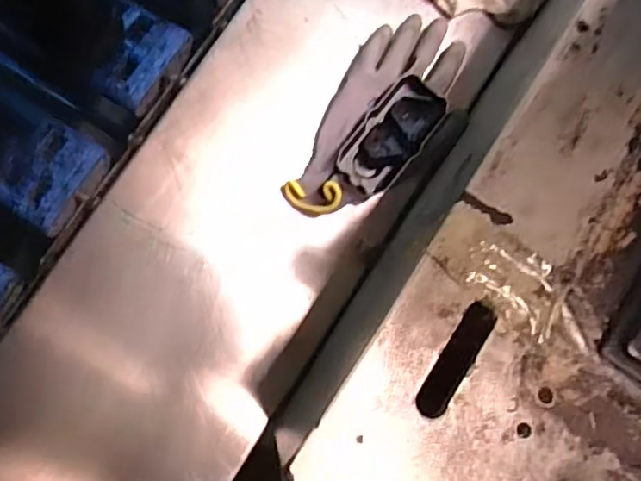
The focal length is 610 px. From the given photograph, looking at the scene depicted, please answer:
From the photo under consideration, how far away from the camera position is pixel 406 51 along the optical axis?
0.56 metres

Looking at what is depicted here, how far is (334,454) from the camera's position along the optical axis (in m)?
0.37

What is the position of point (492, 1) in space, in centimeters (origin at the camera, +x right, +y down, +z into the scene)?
(16.1, -22.5, 58.4)

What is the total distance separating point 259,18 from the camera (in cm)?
56.3

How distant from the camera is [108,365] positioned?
1.673ft

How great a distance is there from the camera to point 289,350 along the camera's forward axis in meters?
0.53

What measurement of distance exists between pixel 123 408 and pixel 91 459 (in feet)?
0.17

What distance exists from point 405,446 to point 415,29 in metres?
0.37

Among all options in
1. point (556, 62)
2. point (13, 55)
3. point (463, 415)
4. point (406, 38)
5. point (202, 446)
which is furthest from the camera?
point (13, 55)

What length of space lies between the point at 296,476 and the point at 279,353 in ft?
0.56

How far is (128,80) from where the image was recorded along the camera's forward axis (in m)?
0.56

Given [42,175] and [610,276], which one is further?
[42,175]

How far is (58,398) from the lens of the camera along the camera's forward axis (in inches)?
19.96

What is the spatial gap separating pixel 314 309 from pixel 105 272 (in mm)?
183

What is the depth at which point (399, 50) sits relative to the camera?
0.56m

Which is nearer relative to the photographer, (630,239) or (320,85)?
(630,239)

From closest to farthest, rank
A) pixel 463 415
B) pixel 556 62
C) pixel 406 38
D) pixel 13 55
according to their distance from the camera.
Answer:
1. pixel 463 415
2. pixel 556 62
3. pixel 406 38
4. pixel 13 55

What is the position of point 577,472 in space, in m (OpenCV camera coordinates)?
(0.157, 0.142, 0.384)

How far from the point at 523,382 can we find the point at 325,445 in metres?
0.13

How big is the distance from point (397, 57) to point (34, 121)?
1.123ft

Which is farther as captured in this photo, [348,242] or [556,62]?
[348,242]

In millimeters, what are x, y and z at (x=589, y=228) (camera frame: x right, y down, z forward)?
(175, -8, 411)

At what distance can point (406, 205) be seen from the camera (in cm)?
55.6
